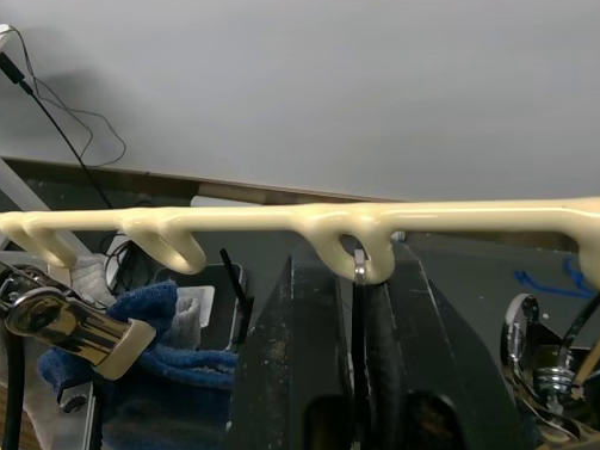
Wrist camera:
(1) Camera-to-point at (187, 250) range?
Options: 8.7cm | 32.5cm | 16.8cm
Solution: 8.7cm
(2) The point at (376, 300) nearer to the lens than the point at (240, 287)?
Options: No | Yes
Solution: Yes
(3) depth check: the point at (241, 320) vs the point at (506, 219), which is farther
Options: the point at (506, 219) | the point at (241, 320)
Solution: the point at (241, 320)
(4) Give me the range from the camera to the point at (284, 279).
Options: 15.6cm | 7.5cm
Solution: 7.5cm
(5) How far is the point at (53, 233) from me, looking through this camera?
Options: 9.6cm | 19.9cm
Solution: 9.6cm
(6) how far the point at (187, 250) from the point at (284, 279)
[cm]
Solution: 2.2cm
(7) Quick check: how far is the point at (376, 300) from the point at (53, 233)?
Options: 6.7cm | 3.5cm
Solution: 6.7cm
